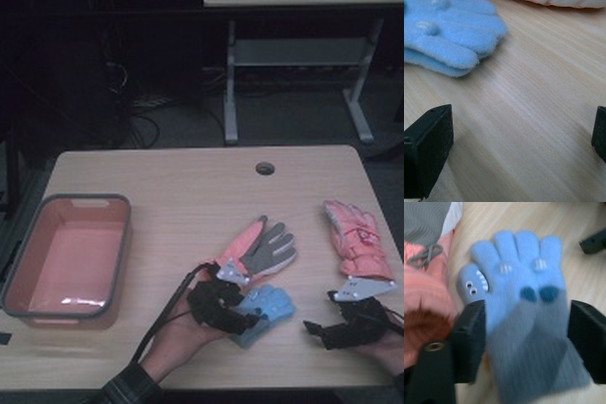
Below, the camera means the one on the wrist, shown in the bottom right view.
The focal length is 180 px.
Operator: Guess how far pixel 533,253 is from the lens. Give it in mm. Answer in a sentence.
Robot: From where the picture was taken, pixel 533,253 is about 161 mm away.
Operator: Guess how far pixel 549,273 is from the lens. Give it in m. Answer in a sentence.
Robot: The distance from the camera to pixel 549,273 is 0.154 m.
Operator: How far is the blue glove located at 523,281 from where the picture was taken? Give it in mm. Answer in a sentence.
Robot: Measured from the camera, the blue glove located at 523,281 is 149 mm away.
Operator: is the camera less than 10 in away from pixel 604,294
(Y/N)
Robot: Y
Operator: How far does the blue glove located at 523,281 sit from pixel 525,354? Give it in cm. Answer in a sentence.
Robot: The straight-line distance between pixel 525,354 and the blue glove located at 523,281 is 6.3 cm.
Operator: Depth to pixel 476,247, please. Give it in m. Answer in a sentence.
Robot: The z-distance from the camera to pixel 476,247 is 0.163 m.
